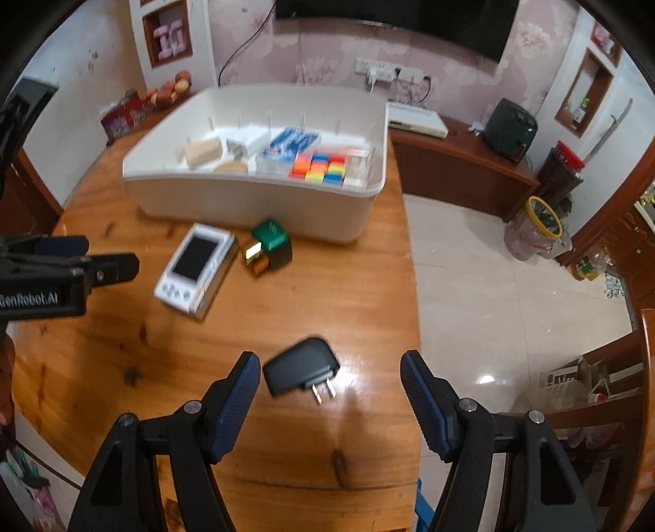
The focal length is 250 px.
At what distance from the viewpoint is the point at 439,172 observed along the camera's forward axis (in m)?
1.00

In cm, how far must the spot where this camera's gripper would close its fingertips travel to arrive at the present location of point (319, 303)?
10.3

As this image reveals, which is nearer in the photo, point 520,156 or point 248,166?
point 248,166

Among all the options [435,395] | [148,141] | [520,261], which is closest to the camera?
[435,395]

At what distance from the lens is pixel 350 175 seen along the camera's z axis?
0.30 meters

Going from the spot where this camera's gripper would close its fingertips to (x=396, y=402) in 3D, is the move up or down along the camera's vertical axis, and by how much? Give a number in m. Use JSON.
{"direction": "down", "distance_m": 0.059}

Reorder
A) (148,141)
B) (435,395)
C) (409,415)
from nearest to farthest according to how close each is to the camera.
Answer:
(435,395), (409,415), (148,141)

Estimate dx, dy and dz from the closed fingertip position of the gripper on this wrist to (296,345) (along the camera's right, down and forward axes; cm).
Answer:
(-2.8, 0.6, 6.1)

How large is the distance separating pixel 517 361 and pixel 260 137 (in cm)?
119.1

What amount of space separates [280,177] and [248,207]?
0.05 meters

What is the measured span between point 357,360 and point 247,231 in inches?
6.83

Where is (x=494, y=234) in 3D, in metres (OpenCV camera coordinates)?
(0.878, -0.298, 1.137)

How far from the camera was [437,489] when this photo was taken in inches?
25.30

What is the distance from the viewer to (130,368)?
0.18 m

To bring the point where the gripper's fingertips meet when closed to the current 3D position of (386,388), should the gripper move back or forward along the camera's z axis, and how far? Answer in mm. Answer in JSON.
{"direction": "forward", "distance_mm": 70}

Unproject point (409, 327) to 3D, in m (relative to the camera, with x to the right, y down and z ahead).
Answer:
(0.072, 0.035, 0.224)

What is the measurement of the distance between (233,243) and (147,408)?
0.598ft

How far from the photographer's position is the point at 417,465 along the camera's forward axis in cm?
16.9

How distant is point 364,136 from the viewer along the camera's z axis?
1.118 ft

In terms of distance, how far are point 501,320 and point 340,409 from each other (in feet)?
3.45

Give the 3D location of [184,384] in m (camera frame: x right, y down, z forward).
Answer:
(-0.131, 0.084, 0.185)

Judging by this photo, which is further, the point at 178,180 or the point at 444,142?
the point at 444,142

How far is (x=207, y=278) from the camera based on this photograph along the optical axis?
0.20 m

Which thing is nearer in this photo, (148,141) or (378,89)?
(148,141)

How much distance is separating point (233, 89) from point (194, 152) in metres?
0.13

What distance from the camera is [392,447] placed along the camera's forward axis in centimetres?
17.7

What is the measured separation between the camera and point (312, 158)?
237 mm
